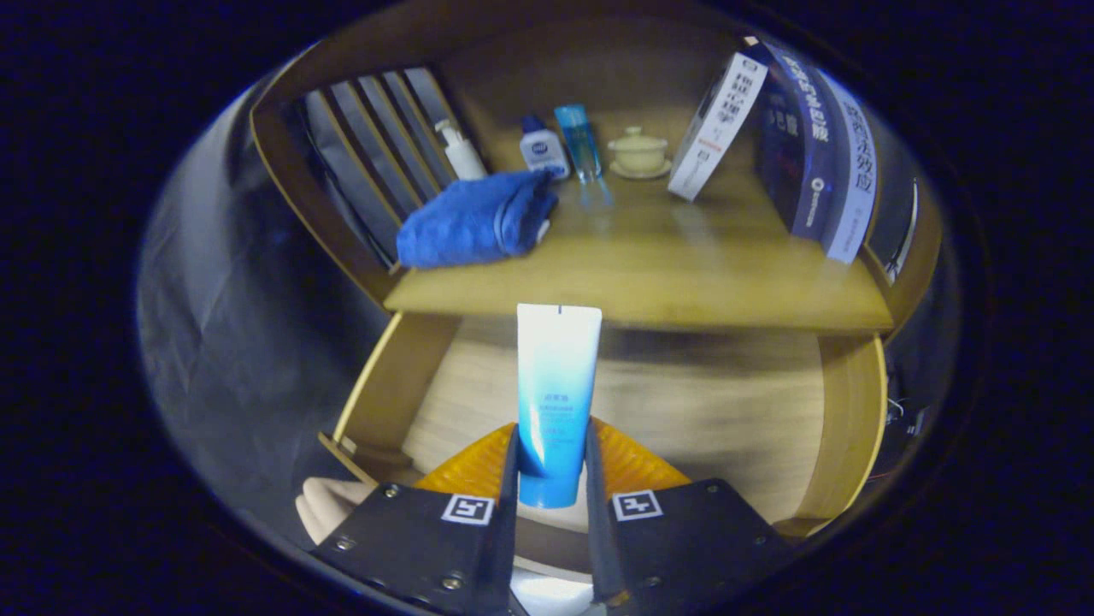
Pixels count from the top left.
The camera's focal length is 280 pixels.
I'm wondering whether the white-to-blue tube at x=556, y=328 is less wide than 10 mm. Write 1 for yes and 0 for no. 0
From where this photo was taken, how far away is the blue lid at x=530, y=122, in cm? 29.0 cm
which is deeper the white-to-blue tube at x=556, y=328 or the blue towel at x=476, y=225 the blue towel
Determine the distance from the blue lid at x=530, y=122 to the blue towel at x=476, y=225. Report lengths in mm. 222 mm
